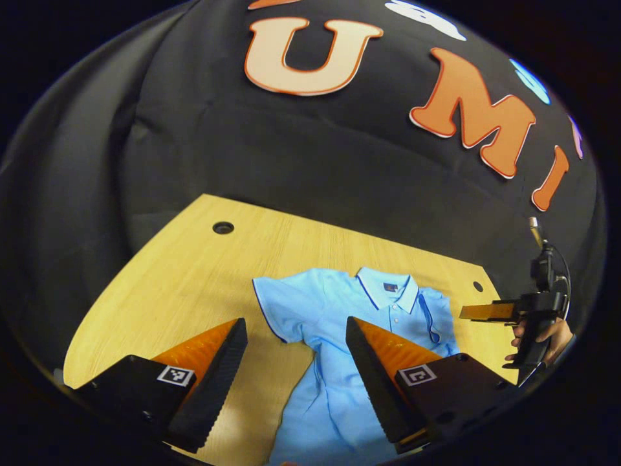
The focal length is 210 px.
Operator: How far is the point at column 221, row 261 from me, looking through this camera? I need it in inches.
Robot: 16.6 in
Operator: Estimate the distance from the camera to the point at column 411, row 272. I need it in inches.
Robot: 21.0 in
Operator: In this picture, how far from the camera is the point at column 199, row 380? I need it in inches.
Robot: 2.4 in
